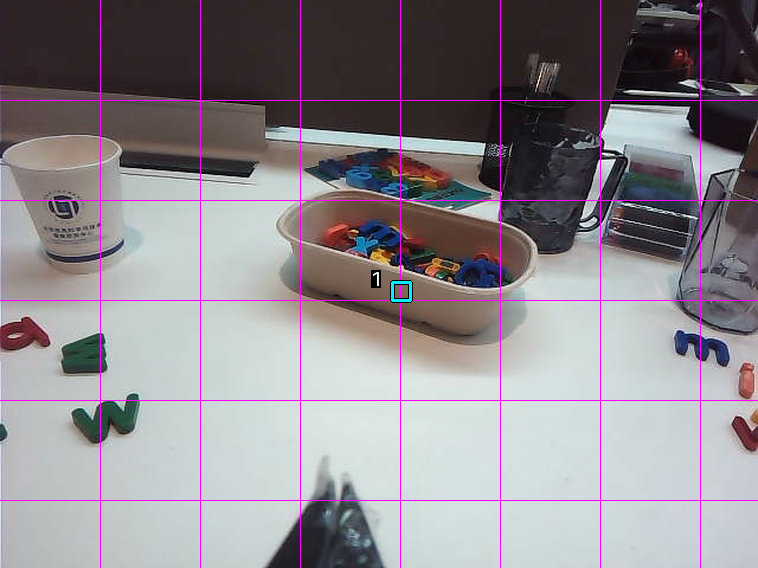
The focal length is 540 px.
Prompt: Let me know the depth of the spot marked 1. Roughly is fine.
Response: It's 36 cm away.

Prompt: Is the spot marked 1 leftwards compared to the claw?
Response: no

